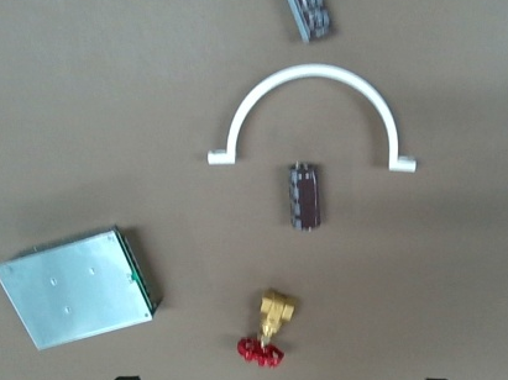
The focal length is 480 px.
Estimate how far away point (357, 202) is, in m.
0.492
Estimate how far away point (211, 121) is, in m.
0.462
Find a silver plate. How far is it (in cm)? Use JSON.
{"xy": [76, 285], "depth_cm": 47.2}
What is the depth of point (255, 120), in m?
0.463
